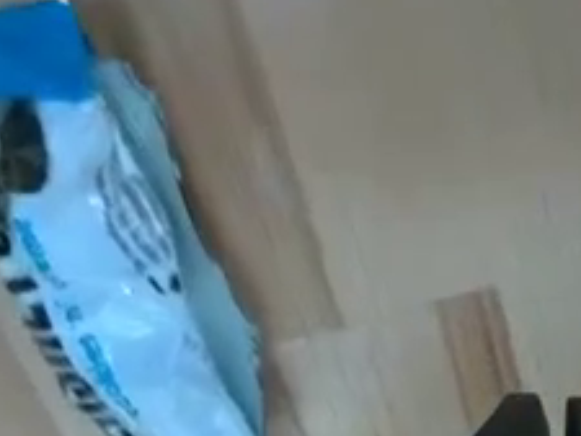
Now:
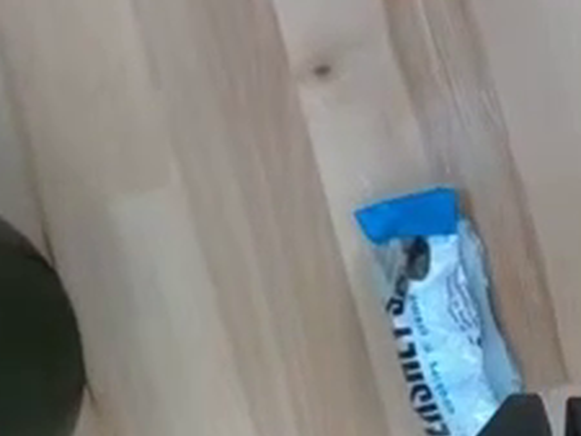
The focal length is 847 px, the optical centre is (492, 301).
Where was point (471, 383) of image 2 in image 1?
[167, 358]
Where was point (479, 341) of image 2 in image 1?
[174, 282]
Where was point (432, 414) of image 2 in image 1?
[102, 415]
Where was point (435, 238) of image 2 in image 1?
[52, 106]
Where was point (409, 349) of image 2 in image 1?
[37, 316]
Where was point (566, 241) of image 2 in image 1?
[323, 92]
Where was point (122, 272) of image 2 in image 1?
out of view
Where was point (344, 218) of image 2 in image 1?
out of view
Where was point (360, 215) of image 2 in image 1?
out of view
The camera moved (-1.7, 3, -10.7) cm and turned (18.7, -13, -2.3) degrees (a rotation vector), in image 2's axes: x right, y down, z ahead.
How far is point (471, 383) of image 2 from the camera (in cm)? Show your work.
Same point in image 1: (167, 358)
Lens distortion: small
Without the rotation = (167, 358) rotated by (-18.7, 13, 2.3) degrees = (351, 631)
Disparity in y = 631 - 383 = 248 px
Pixels from centre = 631 - 301 = 330 px
Depth = (focal length * move down - pixels from centre * move ahead) / disparity = (847 * 3 - 330 * (-10.7)) / 248 = (2541 - (-3531)) / 248 = 6072 / 248 = 24.5 cm
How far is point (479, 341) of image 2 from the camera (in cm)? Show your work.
Same point in image 1: (174, 282)
Lens distortion: small
Without the rotation = (174, 282) rotated by (-18.7, 13, 2.3) degrees = (367, 552)
Disparity in y = 552 - 341 = 211 px
Pixels from centre = 552 - 301 = 251 px
Depth = (focal length * move down - pixels from centre * move ahead) / disparity = (847 * 3 - 251 * (-10.7)) / 211 = (2541 - (-2685.7)) / 211 = 5226.7 / 211 = 24.8 cm
